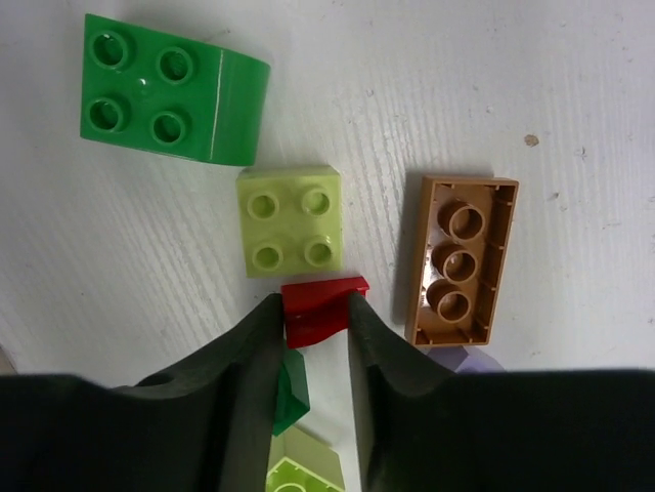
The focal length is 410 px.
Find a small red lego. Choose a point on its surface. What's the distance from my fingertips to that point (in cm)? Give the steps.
Where the fingertips would meet: at (315, 301), depth ≈ 14.9 cm
Small red lego: at (324, 308), depth ≈ 14.3 cm
Ahead = object depth − fingertip depth = 14.3 − 14.9 = -0.6 cm
Right of the fingertips ≈ 0.4 cm
Down from the fingertips ≈ 0.2 cm
Distance = √(ahead² + right² + down²) = √((-0.6)² + 0.4² + 0.2²) = 0.7 cm
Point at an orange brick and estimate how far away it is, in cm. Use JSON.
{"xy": [461, 258], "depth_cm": 14.9}
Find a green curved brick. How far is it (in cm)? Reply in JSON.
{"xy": [174, 90], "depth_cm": 10.7}
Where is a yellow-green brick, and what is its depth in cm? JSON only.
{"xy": [291, 219], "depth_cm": 12.3}
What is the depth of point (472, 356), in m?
0.16
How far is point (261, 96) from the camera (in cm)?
12.2
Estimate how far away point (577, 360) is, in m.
0.18
